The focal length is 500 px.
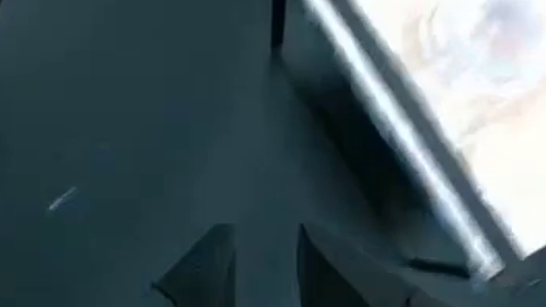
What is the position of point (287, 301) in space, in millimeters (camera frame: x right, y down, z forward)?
(10, 116, 397)

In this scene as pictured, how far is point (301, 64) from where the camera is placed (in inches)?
16.61

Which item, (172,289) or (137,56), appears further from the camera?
(137,56)

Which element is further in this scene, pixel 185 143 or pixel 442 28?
pixel 185 143

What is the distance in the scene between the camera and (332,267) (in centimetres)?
7.9

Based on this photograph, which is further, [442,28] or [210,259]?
[442,28]

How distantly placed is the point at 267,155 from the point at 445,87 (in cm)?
17.3

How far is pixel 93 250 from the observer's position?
39.6 centimetres

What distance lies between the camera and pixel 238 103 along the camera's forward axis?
1.364ft

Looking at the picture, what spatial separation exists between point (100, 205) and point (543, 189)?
309 mm

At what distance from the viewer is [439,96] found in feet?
0.881

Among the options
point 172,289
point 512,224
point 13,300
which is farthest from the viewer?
point 13,300

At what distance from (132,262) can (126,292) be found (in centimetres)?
2.4

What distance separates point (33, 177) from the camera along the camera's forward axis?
40.0 cm

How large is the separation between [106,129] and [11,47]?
0.114 m

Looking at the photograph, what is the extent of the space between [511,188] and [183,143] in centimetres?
24.2

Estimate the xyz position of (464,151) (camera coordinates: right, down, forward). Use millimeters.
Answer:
(96, -1, 268)

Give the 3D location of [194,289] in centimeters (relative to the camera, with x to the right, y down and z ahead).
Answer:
(-1.1, 2.0, 7.2)

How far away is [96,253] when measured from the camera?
39.6 centimetres

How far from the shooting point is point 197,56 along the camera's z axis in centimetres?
41.9

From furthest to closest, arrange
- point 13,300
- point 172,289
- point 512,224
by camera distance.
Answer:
1. point 13,300
2. point 512,224
3. point 172,289

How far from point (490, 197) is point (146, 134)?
0.856ft

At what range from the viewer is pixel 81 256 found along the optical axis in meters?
0.395
